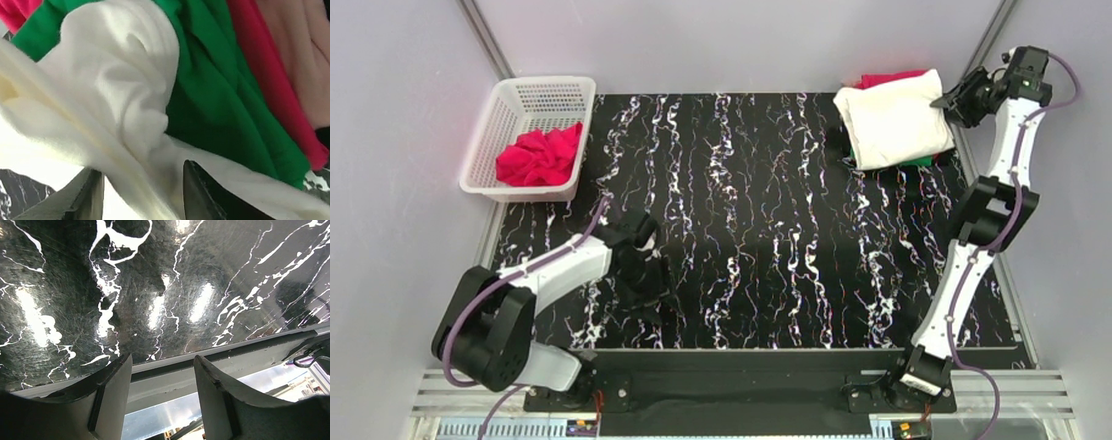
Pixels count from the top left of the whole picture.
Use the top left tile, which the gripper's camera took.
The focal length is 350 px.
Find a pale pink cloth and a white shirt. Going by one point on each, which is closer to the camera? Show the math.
Pale pink cloth: at (313, 39), depth: about 18.7 cm
White shirt: at (117, 93), depth: about 13.7 cm
Depths: 13.7 < 18.7
Closer to the camera: white shirt
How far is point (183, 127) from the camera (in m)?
0.187
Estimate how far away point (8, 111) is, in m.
0.121
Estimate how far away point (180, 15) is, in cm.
15.9
